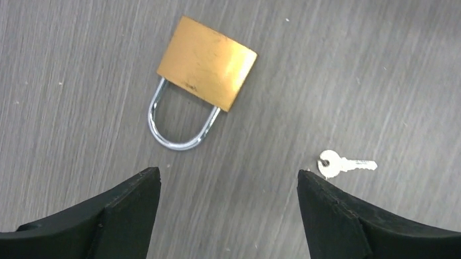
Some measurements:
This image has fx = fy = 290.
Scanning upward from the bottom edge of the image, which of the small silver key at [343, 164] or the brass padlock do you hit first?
the small silver key

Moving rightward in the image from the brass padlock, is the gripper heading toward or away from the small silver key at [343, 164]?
toward

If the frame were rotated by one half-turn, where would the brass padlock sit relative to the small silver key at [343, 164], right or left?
right

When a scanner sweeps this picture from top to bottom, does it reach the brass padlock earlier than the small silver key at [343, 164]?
yes

